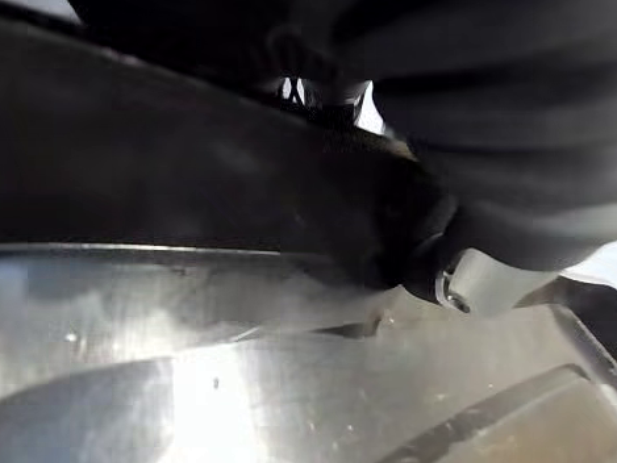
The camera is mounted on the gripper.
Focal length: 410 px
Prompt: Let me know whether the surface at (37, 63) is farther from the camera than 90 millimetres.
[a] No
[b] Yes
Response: a

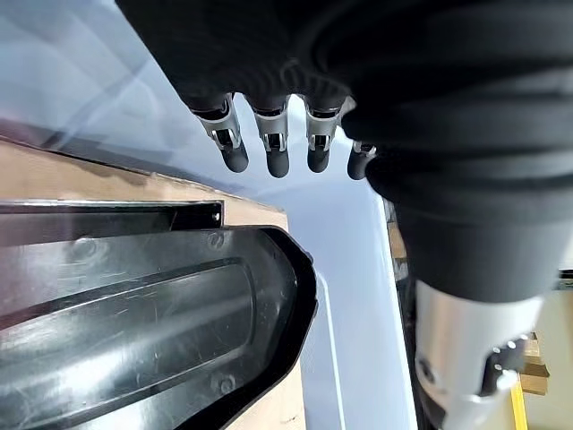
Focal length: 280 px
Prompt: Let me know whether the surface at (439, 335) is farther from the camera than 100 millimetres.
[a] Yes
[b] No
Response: b

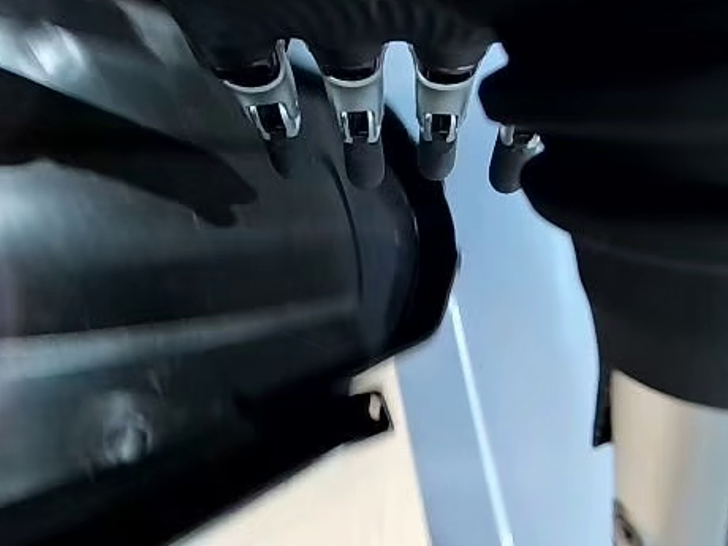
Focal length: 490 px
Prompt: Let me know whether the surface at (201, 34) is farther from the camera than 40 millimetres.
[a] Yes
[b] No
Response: a

